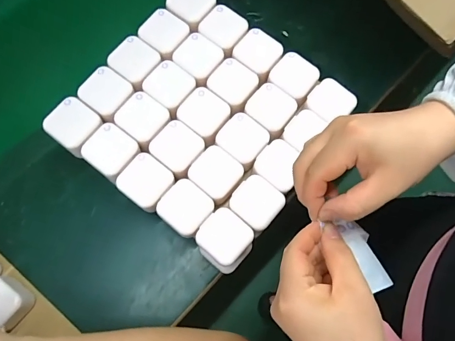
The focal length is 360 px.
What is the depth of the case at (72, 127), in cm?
43.7
